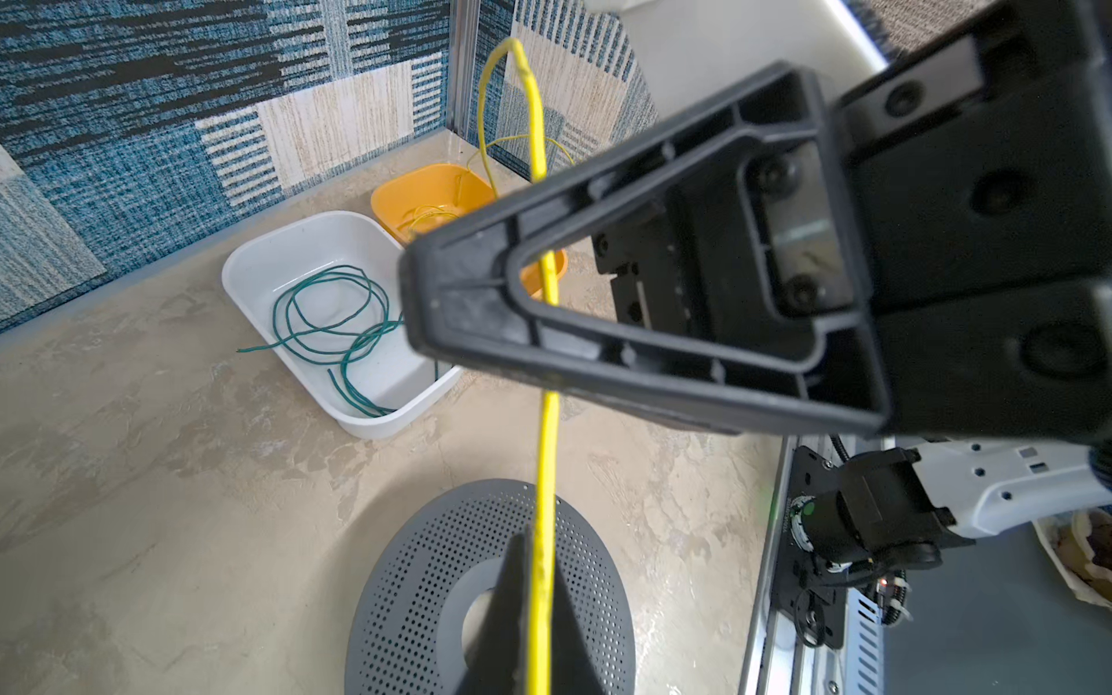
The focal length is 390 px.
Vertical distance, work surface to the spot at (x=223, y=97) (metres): 0.117
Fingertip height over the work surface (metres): 0.296
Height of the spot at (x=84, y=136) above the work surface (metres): 0.117
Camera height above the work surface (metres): 0.399
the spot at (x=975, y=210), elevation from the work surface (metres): 0.377
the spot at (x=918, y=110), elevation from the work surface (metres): 0.382
